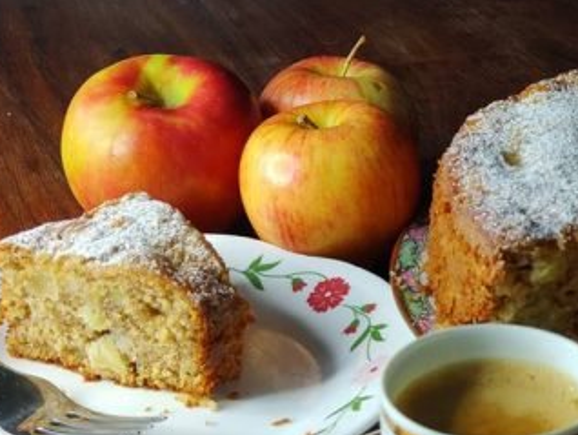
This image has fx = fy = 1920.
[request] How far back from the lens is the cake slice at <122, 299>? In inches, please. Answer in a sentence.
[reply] Relative to the camera, the cake slice at <122, 299> sits at a depth of 25.2 in.
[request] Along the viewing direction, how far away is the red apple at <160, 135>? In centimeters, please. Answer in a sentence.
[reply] The estimated depth of the red apple at <160, 135> from the camera is 70.8 cm.
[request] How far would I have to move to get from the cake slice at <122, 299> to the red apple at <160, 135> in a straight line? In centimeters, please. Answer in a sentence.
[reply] Measured point to point, the cake slice at <122, 299> and the red apple at <160, 135> are 9.2 cm apart.
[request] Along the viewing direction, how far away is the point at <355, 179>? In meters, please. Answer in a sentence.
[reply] From the lens, the point at <355, 179> is about 0.690 m away.
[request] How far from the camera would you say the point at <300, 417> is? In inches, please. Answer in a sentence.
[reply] The estimated depth of the point at <300, 417> from the camera is 24.1 in.
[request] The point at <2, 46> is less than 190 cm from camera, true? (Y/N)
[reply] Y
